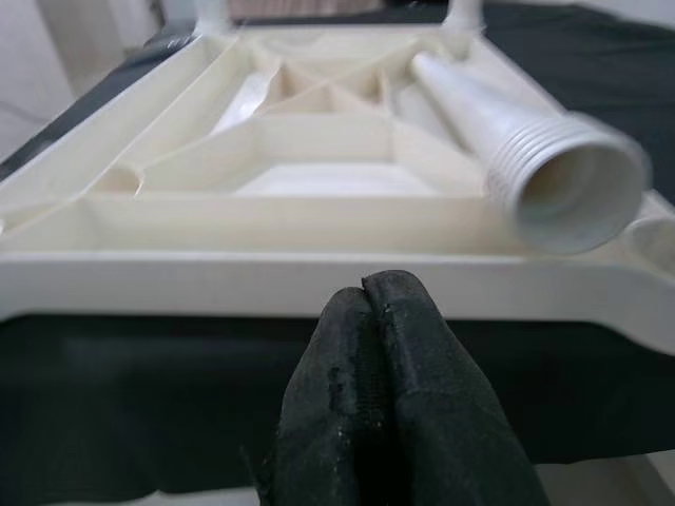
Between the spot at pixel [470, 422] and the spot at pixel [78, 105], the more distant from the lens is the spot at pixel [78, 105].
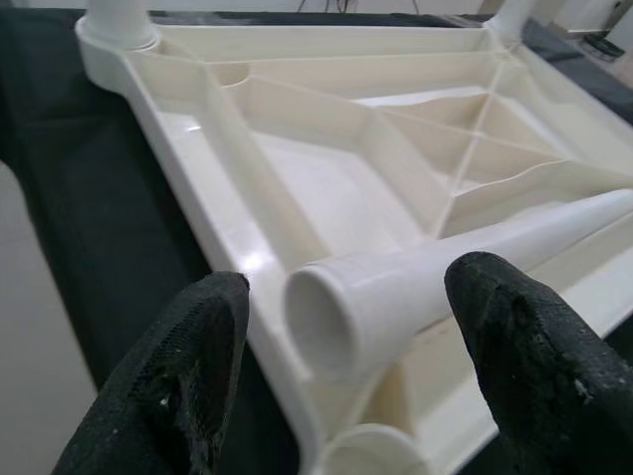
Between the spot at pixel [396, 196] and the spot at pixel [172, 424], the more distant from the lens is the spot at pixel [396, 196].
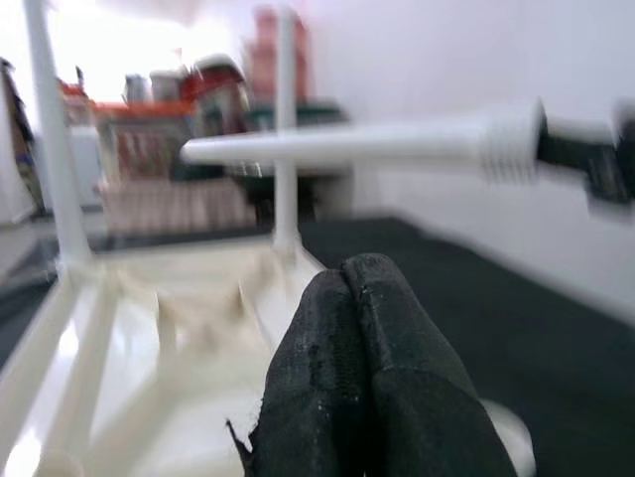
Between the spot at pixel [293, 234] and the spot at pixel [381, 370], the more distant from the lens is the spot at pixel [293, 234].
